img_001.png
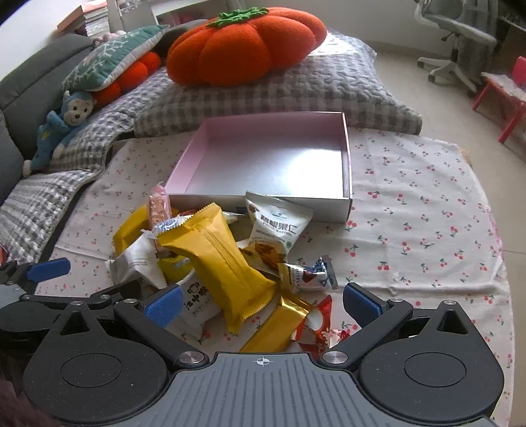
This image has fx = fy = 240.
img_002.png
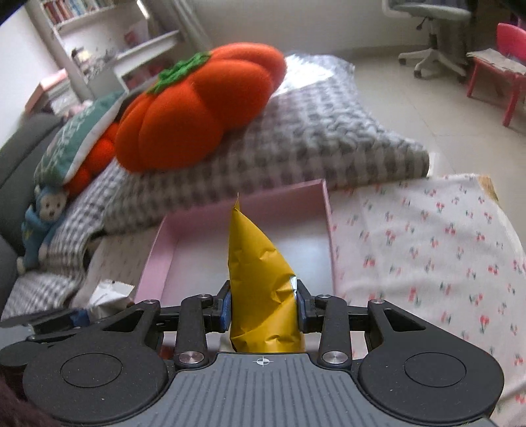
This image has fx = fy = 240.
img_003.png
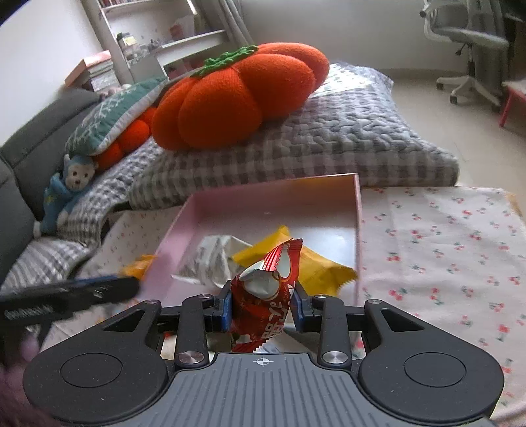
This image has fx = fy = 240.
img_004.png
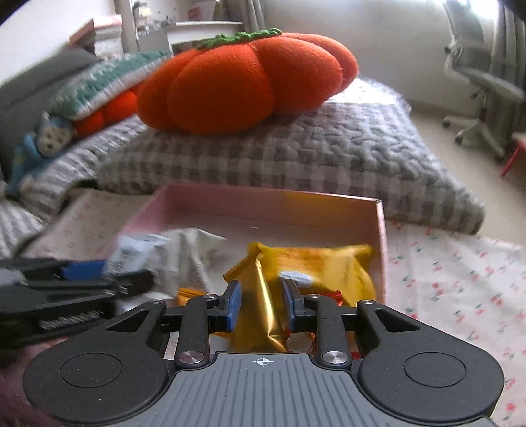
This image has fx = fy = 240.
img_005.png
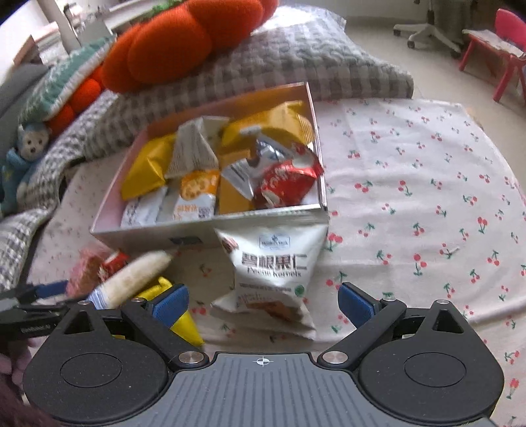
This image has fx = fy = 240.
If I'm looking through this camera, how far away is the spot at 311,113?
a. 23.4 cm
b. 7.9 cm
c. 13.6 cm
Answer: a.
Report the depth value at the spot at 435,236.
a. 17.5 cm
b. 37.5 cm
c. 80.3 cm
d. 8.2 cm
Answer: a.
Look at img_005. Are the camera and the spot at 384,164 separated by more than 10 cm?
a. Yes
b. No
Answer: a.
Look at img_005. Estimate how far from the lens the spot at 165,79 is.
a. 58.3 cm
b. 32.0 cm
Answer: b.
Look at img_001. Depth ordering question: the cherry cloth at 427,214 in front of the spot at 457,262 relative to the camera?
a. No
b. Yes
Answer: a.
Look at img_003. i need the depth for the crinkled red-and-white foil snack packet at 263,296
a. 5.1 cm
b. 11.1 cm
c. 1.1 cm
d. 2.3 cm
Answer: b.
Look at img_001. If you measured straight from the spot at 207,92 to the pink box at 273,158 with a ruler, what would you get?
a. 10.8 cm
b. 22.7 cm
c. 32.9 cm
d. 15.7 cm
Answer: b.
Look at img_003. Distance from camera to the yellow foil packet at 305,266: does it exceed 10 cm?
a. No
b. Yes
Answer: b.
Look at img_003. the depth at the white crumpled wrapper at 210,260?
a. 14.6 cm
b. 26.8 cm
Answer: b.
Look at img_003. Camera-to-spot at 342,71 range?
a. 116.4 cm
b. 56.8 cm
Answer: b.
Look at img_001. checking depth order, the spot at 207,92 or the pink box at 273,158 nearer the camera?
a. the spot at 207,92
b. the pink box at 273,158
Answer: b.
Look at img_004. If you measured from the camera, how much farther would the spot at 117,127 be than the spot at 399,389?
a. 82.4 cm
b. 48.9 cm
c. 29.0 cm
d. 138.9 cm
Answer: b.
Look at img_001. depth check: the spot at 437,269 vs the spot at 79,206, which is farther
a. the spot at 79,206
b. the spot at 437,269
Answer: a.
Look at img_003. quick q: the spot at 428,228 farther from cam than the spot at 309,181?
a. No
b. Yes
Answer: a.
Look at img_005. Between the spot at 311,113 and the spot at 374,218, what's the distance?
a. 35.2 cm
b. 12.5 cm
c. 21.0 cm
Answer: b.
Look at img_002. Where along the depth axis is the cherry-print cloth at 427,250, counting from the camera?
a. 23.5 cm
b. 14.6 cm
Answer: a.
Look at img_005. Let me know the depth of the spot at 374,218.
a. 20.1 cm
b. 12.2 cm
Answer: a.
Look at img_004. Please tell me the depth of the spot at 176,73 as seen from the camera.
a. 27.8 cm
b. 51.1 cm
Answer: a.
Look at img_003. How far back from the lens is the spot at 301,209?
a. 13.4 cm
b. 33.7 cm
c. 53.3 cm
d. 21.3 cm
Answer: b.
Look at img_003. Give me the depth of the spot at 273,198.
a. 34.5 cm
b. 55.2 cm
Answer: a.
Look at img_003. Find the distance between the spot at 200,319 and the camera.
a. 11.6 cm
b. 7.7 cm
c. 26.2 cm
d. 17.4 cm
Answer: b.
